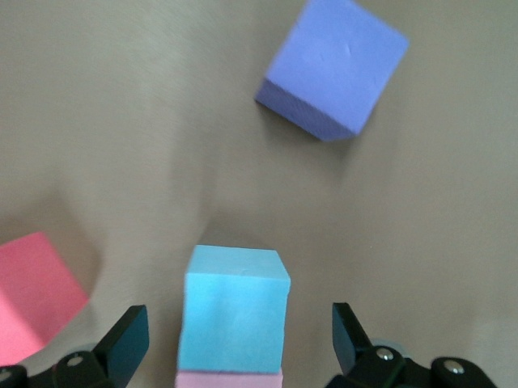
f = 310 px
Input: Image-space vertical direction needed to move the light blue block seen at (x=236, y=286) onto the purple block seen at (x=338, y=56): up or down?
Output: up
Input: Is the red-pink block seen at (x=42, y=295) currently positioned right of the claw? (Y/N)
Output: N.
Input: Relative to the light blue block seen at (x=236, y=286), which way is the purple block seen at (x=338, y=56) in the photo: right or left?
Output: right
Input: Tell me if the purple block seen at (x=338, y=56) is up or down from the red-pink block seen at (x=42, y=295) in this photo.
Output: up
